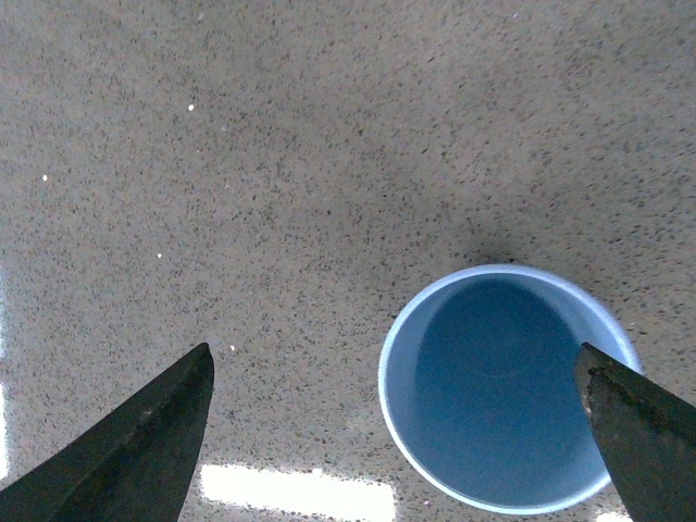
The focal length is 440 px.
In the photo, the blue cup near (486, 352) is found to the right of the gripper.
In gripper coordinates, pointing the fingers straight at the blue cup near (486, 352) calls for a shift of 3 inches right and 3 inches down.
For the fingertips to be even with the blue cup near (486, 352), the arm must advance 4 inches.
